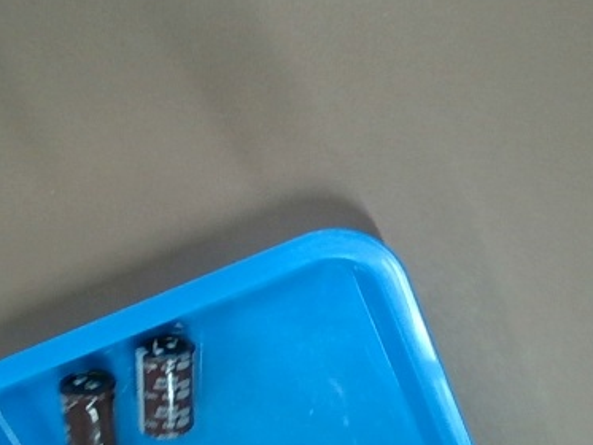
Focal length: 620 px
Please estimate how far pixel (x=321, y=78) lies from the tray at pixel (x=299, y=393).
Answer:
6.5in
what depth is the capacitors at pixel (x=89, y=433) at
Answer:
12.0in
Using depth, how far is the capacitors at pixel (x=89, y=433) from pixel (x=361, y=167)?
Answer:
7.6in
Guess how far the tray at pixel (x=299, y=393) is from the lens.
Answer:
13.0in
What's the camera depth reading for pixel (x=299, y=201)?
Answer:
12.1in
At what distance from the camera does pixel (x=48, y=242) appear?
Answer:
12.3in
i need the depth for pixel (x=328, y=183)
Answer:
12.1in
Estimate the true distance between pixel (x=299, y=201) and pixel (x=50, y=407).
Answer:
7.1in
